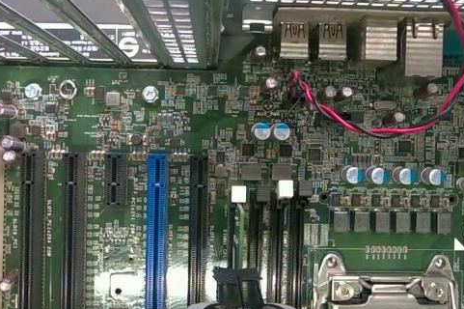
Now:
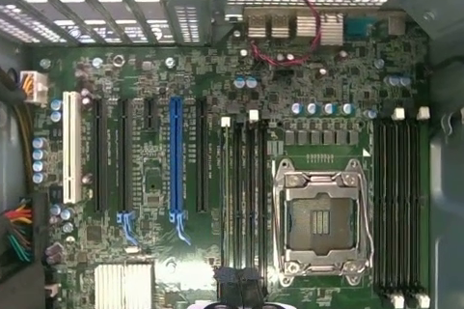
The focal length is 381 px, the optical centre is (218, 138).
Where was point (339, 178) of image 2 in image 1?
[417, 286]
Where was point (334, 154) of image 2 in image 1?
[408, 247]
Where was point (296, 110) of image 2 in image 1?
[353, 178]
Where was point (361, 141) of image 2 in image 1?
[453, 227]
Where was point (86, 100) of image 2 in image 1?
[9, 155]
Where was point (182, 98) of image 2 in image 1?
[169, 152]
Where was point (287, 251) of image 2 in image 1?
out of view
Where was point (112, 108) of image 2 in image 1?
[56, 165]
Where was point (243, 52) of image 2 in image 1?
[270, 82]
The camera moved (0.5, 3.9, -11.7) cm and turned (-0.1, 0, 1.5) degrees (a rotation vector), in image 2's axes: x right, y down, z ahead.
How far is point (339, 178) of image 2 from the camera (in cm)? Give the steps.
Same point in image 1: (417, 286)
Lens distortion: small
Corrected for the turn = (417, 286) rotated by (0.1, 0, -1.5) degrees = (421, 280)
Parallax in y = 280 − 178 = 102 px
Pixels from centre = 280 − 138 = 142 px
Depth = (focal length × move down − pixels from centre × move ahead) / parallax = (381 × 3.9 − 142 × (-11.7)) / 102 = (1485.9 − (-1661.4)) / 102 = 3147.3 / 102 = 30.9 cm
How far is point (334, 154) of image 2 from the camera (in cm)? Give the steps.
Same point in image 1: (408, 247)
Lens distortion: small
Corrected for the turn = (408, 247) rotated by (0.1, 0, -1.5) degrees = (411, 241)
Parallax in y = 241 − 154 = 87 px
Pixels from centre = 241 − 138 = 103 px
Depth = (focal length × move down − pixels from centre × move ahead) / parallax = (381 × 3.9 − 103 × (-11.7)) / 87 = (1485.9 − (-1205.1)) / 87 = 2691 / 87 = 30.9 cm
